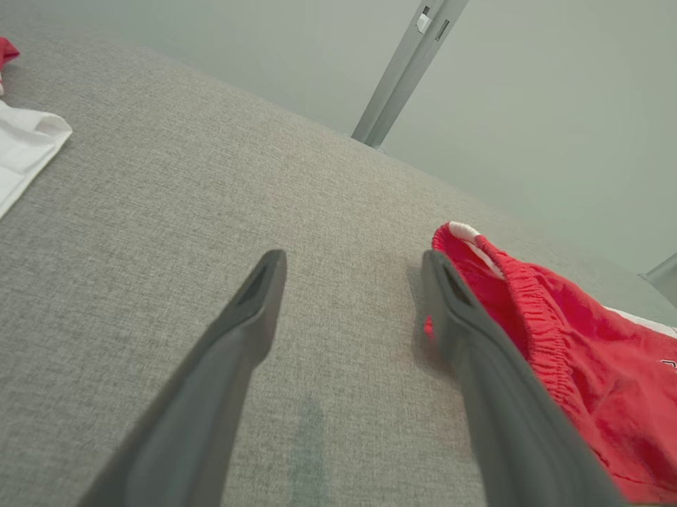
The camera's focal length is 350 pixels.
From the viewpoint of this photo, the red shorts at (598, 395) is 22.7 cm away.
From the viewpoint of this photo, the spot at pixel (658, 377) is 27.5 cm away.
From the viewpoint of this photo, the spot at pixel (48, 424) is 10.9 cm away.
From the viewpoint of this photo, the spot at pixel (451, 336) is 8.5 cm away.
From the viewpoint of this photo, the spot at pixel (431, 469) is 15.4 cm away.
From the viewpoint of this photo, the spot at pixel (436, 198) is 35.2 cm away.
